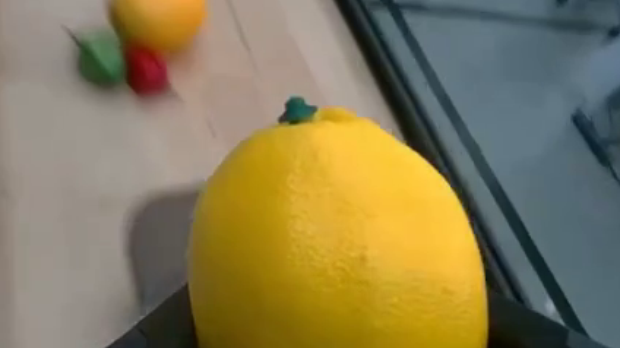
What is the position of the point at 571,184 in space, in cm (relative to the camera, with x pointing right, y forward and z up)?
(103.1, 191.8, -4.6)

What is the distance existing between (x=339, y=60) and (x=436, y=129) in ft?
0.347

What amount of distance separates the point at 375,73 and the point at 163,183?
0.229 meters

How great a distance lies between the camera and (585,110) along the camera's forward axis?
7.474 ft

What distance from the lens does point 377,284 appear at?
0.066 meters

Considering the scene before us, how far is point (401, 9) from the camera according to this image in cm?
217.4

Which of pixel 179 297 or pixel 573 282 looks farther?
pixel 573 282

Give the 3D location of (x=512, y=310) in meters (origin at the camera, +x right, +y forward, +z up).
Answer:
(0.036, 0.084, -0.024)

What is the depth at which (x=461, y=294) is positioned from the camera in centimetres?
7.1

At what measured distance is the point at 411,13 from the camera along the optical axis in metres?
2.187

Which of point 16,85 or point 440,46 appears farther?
point 440,46

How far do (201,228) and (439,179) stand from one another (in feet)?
0.135

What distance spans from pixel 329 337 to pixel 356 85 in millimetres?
370

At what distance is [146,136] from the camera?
1.017ft

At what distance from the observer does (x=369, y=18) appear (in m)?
0.463

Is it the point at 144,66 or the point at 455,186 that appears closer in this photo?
the point at 144,66

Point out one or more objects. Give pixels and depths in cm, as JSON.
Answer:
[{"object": "lemon", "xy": [338, 293], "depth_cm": 6.6}]

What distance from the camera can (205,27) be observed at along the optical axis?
1.279 ft
